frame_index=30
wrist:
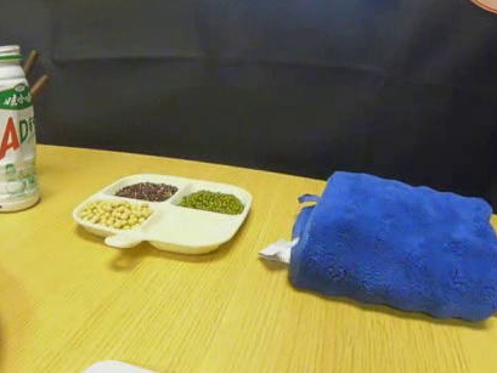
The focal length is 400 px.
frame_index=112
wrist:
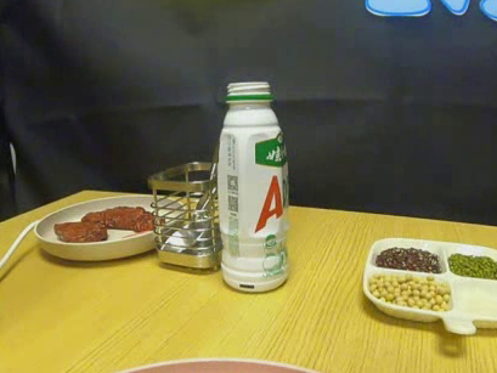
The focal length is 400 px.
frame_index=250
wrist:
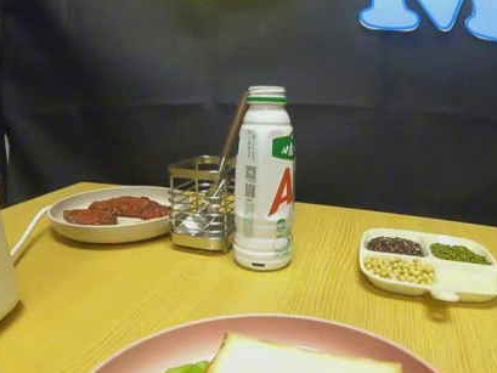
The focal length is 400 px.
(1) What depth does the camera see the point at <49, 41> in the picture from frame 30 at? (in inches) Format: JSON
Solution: {"result_in": 27.5}
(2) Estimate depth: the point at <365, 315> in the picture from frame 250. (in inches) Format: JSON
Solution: {"result_in": 12.0}
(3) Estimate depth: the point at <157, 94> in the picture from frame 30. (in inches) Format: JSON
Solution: {"result_in": 28.2}
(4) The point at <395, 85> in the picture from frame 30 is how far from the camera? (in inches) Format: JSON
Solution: {"result_in": 26.1}
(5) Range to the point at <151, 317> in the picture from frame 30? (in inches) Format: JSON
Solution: {"result_in": 9.6}
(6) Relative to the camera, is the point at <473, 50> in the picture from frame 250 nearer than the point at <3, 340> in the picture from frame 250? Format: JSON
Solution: {"result": false}
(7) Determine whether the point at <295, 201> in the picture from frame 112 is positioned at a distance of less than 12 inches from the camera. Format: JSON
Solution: {"result": false}
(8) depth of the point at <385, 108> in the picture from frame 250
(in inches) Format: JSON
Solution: {"result_in": 27.7}
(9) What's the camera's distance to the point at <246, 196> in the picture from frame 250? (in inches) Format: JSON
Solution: {"result_in": 15.1}
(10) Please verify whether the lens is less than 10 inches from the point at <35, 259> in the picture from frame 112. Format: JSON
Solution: {"result": false}
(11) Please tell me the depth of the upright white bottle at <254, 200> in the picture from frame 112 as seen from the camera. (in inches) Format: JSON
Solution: {"result_in": 12.8}
